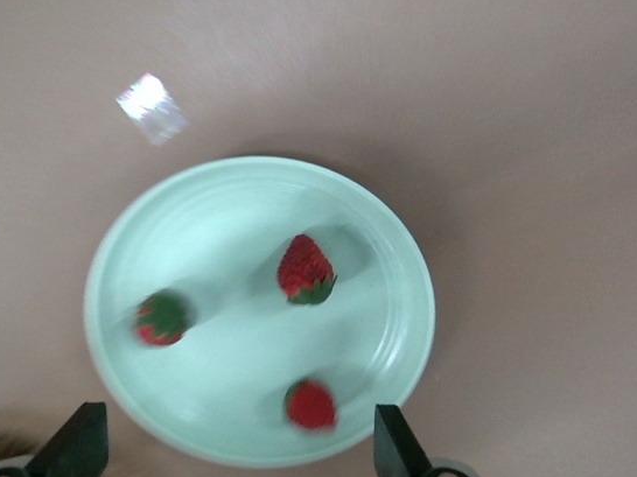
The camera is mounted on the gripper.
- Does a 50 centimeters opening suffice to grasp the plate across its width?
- yes
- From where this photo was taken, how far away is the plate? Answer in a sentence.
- From the viewpoint of this photo, the plate is 27.6 centimeters away.
